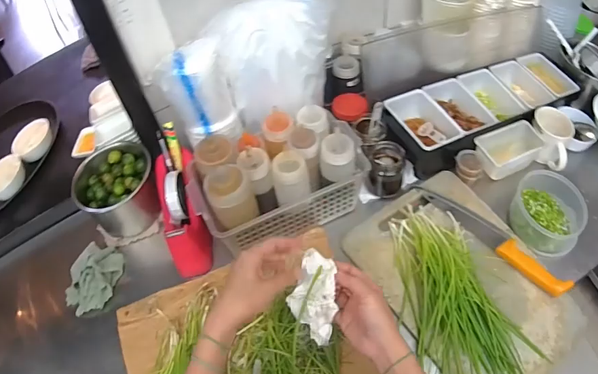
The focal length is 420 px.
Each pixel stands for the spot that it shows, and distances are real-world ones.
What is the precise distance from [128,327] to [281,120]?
41.8 centimetres

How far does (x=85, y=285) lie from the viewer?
2.130ft

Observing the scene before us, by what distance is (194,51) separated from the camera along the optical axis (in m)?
0.596

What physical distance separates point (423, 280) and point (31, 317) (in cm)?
72.0

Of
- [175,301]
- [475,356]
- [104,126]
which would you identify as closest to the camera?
[475,356]

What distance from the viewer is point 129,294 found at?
0.671 metres

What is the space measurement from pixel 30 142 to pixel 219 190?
578 millimetres

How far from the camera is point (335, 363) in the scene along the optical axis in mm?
556

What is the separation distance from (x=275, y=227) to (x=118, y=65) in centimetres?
38.1

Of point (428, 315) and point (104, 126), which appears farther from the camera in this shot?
point (104, 126)

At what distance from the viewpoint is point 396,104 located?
771 mm

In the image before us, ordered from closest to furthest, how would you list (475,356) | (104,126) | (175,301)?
(475,356) < (175,301) < (104,126)

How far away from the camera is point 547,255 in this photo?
2.054 ft

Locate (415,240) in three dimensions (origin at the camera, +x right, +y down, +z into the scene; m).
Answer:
(0.183, 0.082, 0.633)

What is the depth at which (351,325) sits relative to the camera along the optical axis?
0.487 metres

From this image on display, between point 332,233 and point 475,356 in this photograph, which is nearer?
point 475,356

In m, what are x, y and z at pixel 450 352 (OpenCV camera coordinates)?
(0.218, 0.233, 0.538)

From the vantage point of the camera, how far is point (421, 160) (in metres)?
0.732

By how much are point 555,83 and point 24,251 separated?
120.0 centimetres

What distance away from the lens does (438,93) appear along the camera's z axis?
83.7cm

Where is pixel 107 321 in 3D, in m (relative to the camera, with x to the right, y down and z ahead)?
(-0.335, 0.222, 0.643)

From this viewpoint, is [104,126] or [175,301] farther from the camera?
[104,126]

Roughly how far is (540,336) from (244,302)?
18.17 inches
